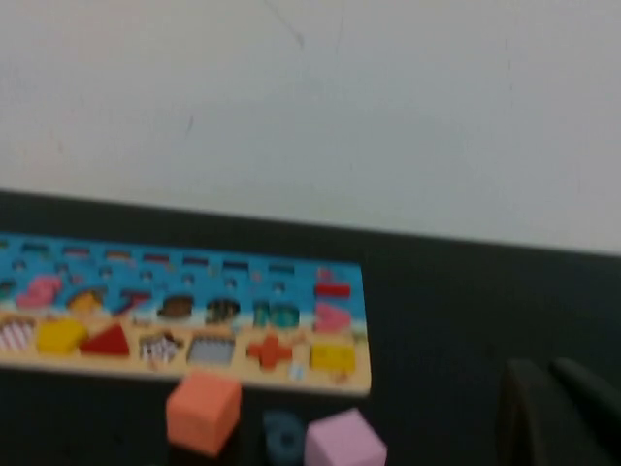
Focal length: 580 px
depth reading for pixel <273, 128> (cm): 50.7
lens-to-pixel <589, 201> distance (cm): 52.3
pixel <211, 97> depth (from camera) (cm): 49.7
pixel <556, 102> depth value (cm): 48.1
pixel <556, 50> range from camera (cm): 46.1
pixel <592, 388> z distance from camera (cm): 9.9
pixel <102, 77> distance from lens (cm): 49.3
dist pixel <273, 128> to pixel <102, 77> (cm): 14.8
